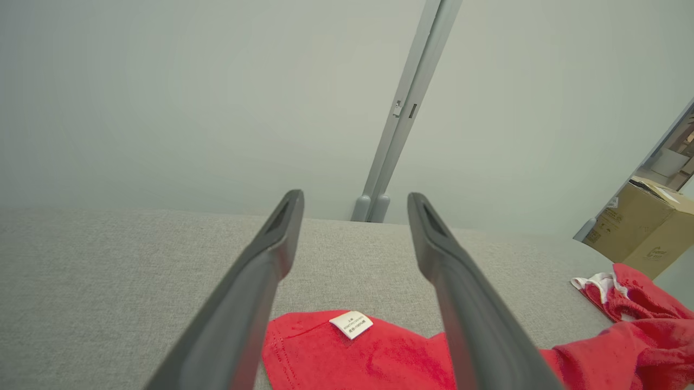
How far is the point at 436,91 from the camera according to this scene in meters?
0.563

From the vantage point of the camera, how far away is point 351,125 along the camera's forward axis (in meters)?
0.533

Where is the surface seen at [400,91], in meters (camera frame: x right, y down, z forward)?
(0.108, -0.193, 0.527)

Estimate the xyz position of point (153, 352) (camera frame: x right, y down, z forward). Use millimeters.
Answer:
(-138, 117, 182)

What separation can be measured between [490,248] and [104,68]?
63.7cm

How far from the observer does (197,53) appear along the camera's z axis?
397 millimetres

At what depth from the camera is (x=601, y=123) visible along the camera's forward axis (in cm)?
70.4

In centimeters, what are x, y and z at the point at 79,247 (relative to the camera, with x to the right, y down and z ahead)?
(-24.6, 5.5, 23.3)

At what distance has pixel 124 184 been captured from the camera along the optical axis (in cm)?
46.6

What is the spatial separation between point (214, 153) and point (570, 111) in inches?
33.24

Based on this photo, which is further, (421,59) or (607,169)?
(607,169)

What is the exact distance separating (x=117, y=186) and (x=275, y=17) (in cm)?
40.3

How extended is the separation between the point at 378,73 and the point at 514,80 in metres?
0.333

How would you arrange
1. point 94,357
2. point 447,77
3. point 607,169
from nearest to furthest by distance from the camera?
point 94,357
point 447,77
point 607,169

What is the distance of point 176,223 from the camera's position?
0.950 ft

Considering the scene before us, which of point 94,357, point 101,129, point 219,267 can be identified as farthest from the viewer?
point 101,129

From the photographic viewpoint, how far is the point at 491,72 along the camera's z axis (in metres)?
0.565

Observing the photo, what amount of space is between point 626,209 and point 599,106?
473mm

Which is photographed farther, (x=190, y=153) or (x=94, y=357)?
(x=190, y=153)

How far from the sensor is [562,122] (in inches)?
26.60

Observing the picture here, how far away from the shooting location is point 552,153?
72.3 cm

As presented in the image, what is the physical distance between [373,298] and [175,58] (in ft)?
1.444

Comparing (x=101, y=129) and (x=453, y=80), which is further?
(x=453, y=80)
